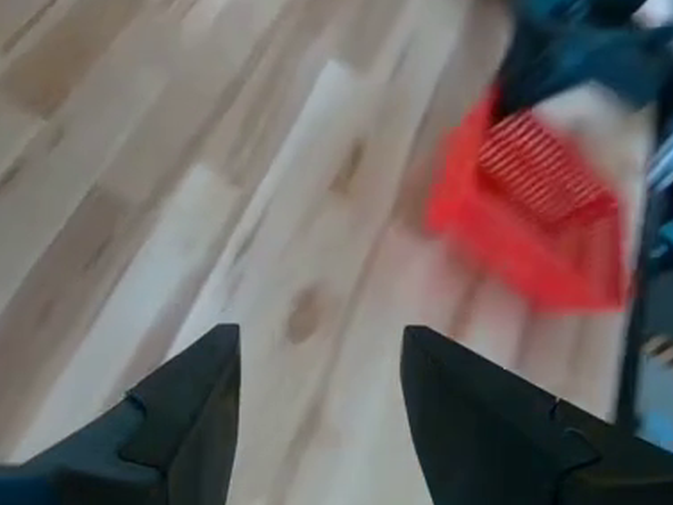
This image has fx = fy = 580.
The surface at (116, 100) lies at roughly 36.1 cm from the camera.
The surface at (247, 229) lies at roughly 37.3 cm from the camera.
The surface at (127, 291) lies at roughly 32.5 cm from the camera.
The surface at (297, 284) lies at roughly 37.7 cm from the camera.
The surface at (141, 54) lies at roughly 38.1 cm from the camera.
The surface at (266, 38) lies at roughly 43.2 cm from the camera.
